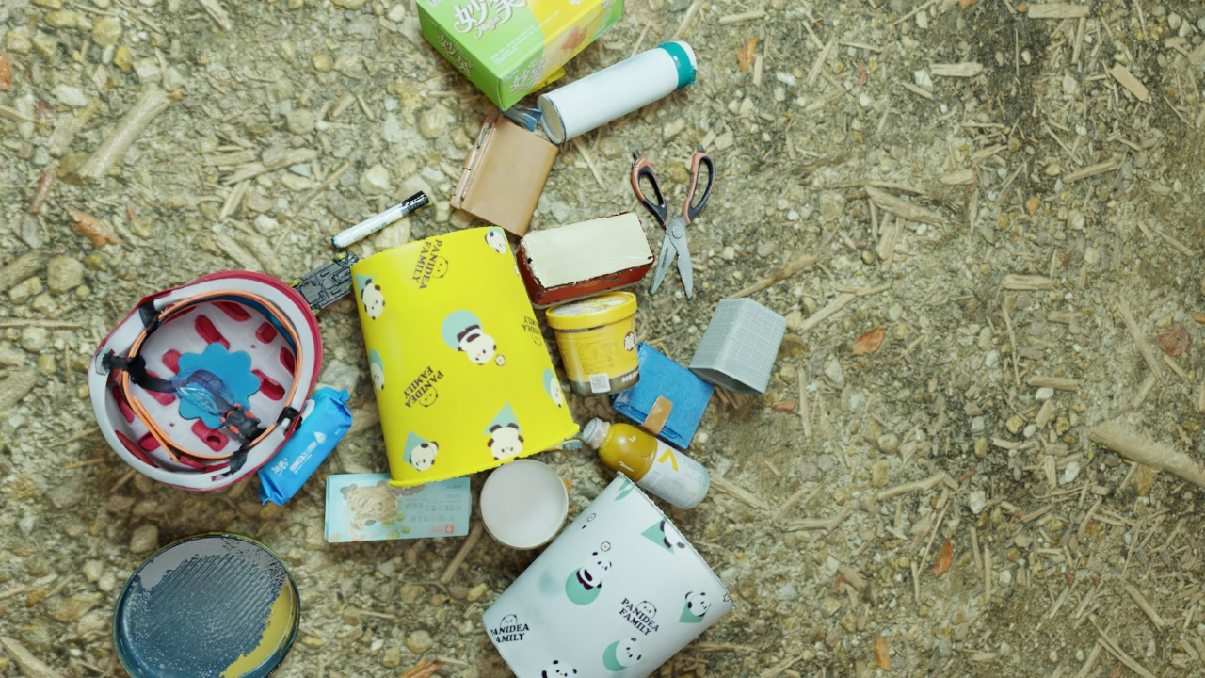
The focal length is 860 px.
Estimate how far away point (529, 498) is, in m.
1.085
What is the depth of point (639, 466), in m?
1.144
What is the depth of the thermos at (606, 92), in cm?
114.7
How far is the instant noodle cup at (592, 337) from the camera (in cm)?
112.6
